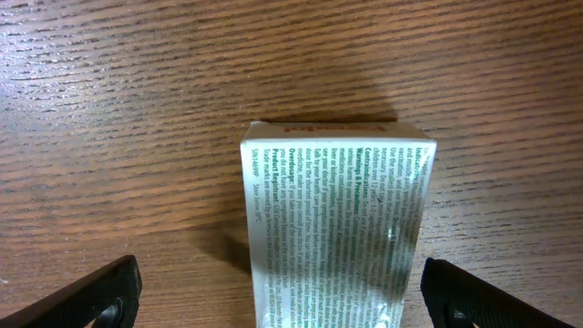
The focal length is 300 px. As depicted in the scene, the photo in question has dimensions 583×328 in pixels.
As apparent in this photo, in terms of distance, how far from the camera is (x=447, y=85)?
9.6cm

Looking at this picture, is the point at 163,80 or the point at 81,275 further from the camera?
the point at 81,275

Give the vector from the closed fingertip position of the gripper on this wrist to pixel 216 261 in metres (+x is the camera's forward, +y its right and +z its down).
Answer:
(0.025, -0.029, 0.005)

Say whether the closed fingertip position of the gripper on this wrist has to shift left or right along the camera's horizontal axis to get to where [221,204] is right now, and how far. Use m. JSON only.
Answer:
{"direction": "left", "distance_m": 0.025}

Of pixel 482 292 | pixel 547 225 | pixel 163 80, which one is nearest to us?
pixel 482 292

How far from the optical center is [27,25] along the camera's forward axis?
3.45 inches

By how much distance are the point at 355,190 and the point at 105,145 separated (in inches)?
3.37

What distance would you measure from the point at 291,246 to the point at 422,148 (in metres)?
0.045

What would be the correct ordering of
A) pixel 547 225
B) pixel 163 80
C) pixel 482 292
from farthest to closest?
pixel 547 225 > pixel 163 80 > pixel 482 292

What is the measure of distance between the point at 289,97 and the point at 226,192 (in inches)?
1.63

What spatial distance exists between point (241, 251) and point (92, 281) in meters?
0.055

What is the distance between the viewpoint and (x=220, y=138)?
0.332ft

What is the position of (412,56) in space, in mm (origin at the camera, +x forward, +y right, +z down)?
(93, 39, -33)

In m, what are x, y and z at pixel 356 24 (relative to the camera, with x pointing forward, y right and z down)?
(0.089, 0.020, -0.042)

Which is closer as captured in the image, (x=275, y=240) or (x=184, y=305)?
(x=275, y=240)

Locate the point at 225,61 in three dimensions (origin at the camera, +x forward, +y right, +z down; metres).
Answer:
(0.092, -0.020, -0.032)

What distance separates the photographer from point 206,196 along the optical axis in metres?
0.109

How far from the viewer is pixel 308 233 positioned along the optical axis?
85 mm

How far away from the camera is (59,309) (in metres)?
0.061

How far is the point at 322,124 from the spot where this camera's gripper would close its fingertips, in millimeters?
49

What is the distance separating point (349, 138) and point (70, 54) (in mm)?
89

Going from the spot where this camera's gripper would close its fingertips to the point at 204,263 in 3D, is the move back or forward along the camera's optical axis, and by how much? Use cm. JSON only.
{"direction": "forward", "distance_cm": 2.6}

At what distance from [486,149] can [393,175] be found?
0.168ft

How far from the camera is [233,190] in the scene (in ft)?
0.356

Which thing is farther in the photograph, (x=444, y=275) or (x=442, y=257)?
(x=442, y=257)

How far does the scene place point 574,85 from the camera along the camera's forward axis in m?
0.097

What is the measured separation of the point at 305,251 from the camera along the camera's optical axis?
87 millimetres
